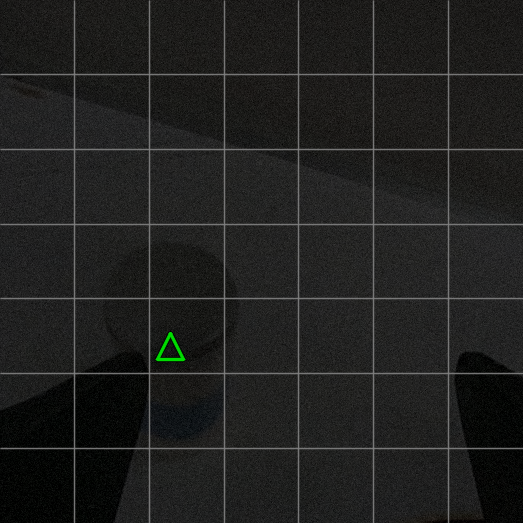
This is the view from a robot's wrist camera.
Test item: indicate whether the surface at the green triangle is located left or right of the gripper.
Left.
